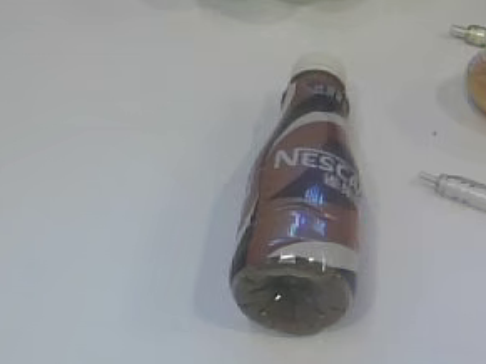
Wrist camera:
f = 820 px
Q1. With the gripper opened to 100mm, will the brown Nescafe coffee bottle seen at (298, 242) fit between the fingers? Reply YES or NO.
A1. YES.

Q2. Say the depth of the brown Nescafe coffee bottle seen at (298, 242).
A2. Around 352mm.

